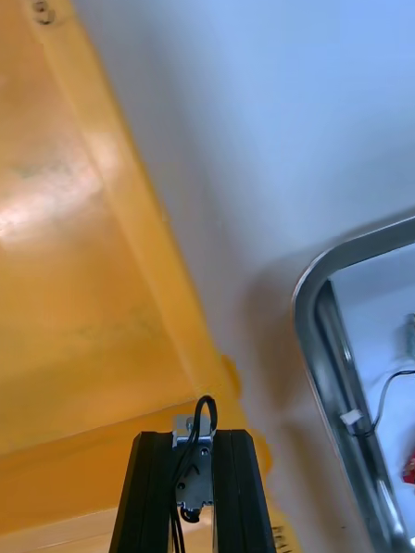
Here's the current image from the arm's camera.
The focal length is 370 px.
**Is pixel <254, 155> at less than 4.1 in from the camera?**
No.

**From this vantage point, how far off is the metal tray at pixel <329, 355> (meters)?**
0.206

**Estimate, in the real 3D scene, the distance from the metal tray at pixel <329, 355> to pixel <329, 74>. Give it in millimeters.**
147

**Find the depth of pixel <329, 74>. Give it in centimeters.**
18.1

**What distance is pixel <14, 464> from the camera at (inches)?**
9.7

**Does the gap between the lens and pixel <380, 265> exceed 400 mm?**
No.

